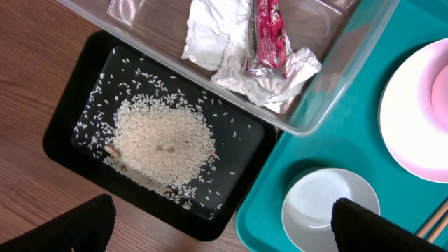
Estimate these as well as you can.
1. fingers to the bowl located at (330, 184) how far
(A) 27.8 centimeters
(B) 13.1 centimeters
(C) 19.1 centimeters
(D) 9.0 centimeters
A
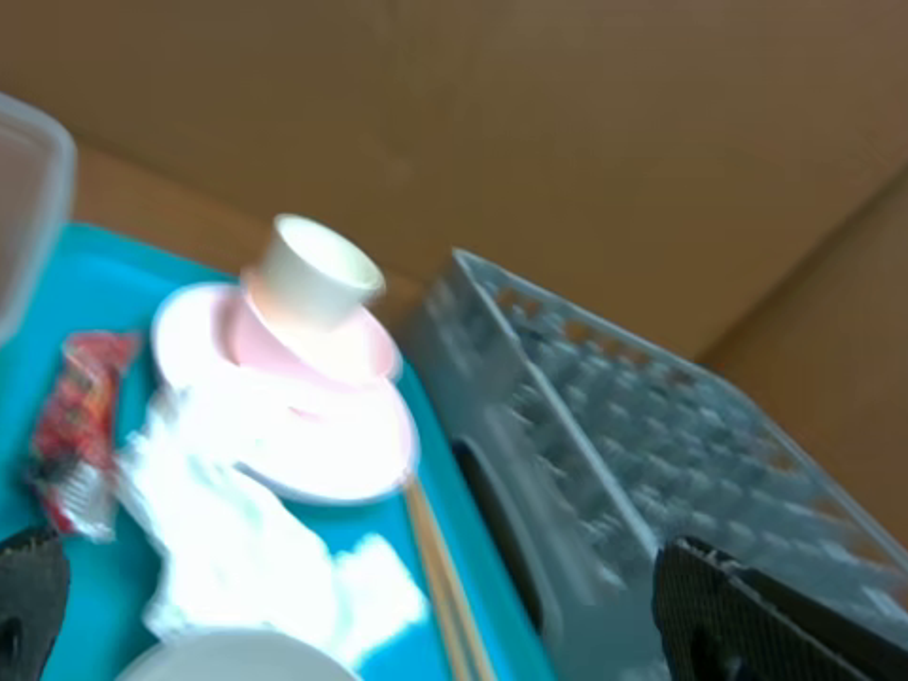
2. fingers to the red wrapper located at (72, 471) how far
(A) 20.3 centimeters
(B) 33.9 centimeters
A
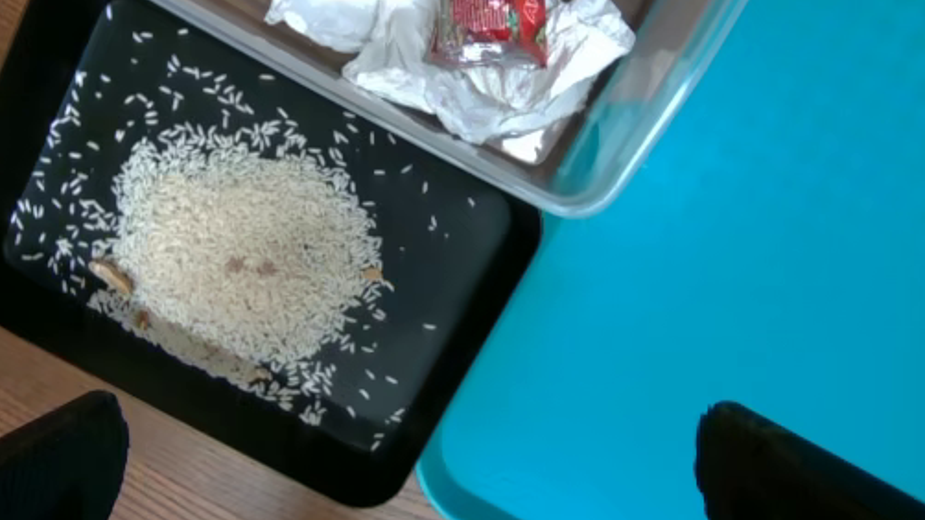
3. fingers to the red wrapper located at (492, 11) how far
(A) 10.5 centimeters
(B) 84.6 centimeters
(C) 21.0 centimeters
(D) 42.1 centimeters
C
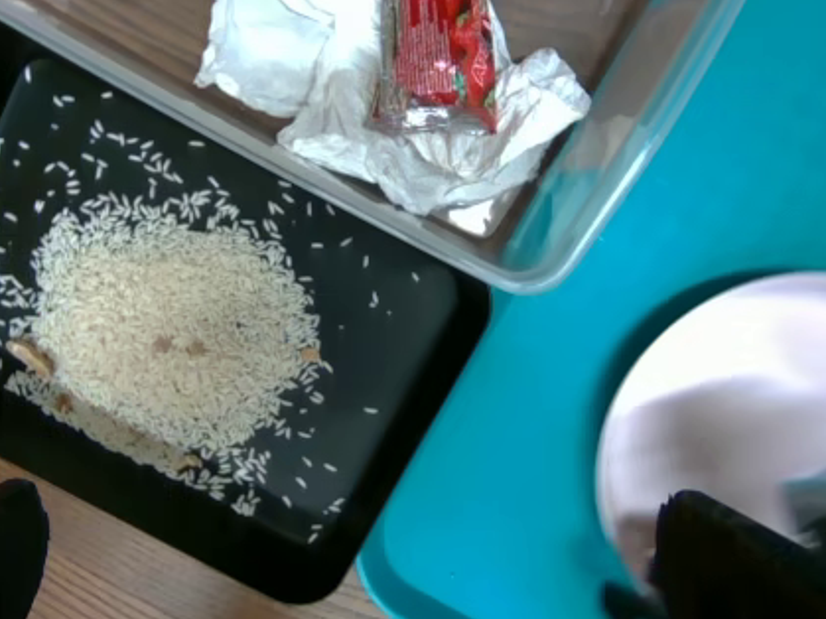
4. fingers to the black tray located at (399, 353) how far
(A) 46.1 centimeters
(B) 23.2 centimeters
B
